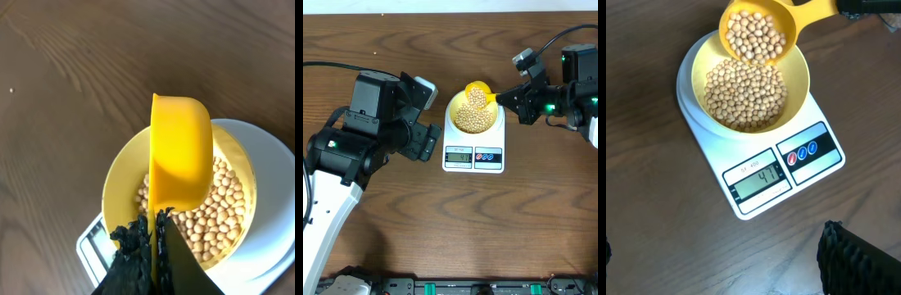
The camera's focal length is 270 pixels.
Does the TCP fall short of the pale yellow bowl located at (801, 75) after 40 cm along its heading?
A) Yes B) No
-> B
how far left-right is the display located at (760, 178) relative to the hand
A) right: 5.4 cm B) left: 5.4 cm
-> A
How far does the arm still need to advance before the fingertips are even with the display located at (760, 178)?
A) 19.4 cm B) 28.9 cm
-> A
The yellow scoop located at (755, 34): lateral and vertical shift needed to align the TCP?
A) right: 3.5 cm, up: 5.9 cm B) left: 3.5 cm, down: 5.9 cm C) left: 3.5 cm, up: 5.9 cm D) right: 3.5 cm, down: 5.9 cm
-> A
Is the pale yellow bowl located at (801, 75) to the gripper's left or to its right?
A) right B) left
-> A
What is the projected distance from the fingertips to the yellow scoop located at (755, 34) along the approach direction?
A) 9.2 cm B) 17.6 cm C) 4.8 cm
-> B
